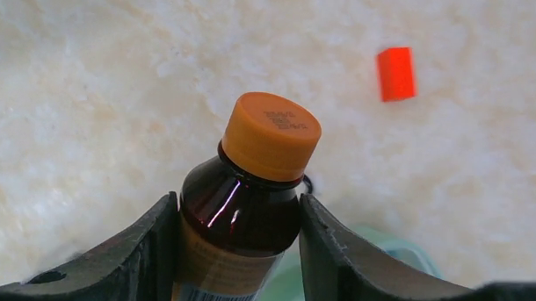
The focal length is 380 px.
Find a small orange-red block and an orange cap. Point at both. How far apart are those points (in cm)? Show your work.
Small orange-red block: at (395, 74), depth ≈ 37.3 cm
Orange cap: at (271, 139), depth ≈ 11.8 cm
Gap across the image ≈ 15.4 cm
Depth gap = 37.3 - 11.8 = 25.5 cm
Straight-line distance = √(gap across the image² + depth gap²) = √(15.4² + 25.5²) = 29.8 cm
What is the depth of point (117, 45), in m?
0.350
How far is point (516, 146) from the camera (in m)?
0.423
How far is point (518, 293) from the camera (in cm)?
3.4
